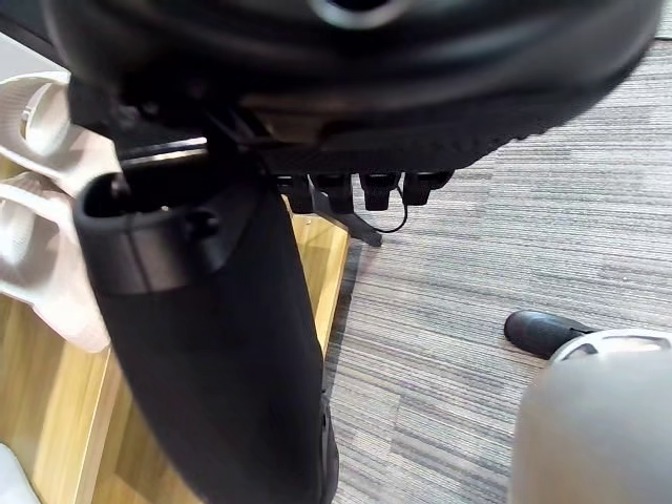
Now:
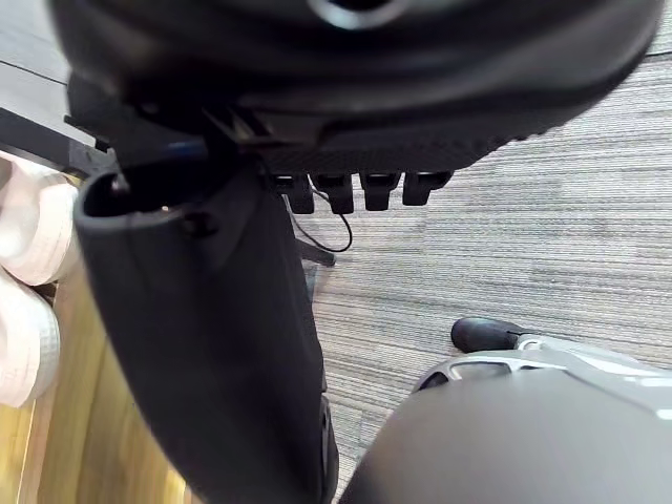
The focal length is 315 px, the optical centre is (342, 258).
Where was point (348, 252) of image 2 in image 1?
[396, 234]
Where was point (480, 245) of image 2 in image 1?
[545, 235]
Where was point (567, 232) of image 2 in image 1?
[645, 228]
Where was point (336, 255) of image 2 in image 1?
[384, 236]
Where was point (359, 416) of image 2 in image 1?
[397, 400]
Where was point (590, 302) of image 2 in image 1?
[664, 305]
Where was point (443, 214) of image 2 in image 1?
[506, 200]
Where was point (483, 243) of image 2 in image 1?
[549, 233]
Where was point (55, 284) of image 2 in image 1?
hidden
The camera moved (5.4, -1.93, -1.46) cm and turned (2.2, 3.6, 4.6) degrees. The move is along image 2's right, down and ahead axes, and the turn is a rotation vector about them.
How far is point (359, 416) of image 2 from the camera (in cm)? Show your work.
Same point in image 1: (397, 400)
Lens distortion: small
Corrected for the turn = (397, 400) rotated by (-2.2, -3.6, -4.6) degrees = (389, 409)
Disparity in x = 389 − 359 = 30 px
Pixels from centre = 389 − 342 = 47 px
Depth = (focal length × move right − pixels from centre × move ahead) ÷ disparity = (315 × 5.4 − 47 × (-1.46)) ÷ 30 = (1701 − (-68.62)) ÷ 30 = 1769.62 ÷ 30 = 59.0 cm
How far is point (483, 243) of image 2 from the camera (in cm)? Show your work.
Same point in image 1: (549, 233)
Lens distortion: small
Corrected for the turn = (549, 233) rotated by (-2.2, -3.6, -4.6) degrees = (519, 231)
Disparity in x = 519 − 483 = 36 px
Pixels from centre = 519 − 342 = 177 px
Depth = (focal length × move right − pixels from centre × move ahead) ÷ disparity = (315 × 5.4 − 177 × (-1.46)) ÷ 36 = (1701 − (-258.42)) ÷ 36 = 1959.42 ÷ 36 = 54.4 cm
